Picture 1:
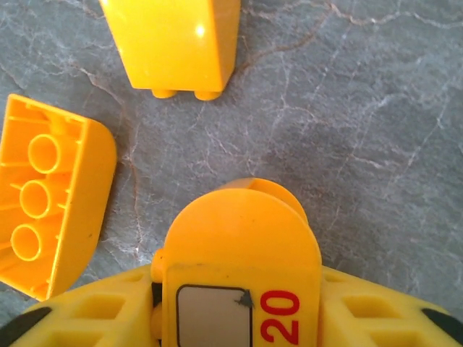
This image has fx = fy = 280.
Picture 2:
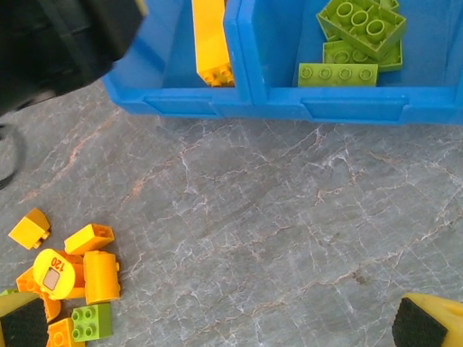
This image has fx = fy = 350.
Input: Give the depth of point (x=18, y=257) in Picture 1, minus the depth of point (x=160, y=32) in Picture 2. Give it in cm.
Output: -29.1 centimeters
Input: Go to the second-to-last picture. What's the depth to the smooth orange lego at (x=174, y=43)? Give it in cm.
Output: 7.8 centimeters
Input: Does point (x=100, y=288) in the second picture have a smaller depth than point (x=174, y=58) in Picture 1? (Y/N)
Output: N
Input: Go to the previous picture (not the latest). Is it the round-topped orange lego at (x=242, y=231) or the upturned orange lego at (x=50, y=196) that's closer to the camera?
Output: The round-topped orange lego
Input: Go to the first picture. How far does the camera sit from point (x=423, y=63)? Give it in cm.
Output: 8.4 centimeters
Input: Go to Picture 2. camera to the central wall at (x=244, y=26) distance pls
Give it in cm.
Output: 24.7 centimeters
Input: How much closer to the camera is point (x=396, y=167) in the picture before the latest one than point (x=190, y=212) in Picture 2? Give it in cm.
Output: 26.0 centimeters
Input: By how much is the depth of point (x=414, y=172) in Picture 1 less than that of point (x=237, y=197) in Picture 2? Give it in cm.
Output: 24.7 centimeters
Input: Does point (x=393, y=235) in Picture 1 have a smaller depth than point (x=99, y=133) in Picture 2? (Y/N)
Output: Y
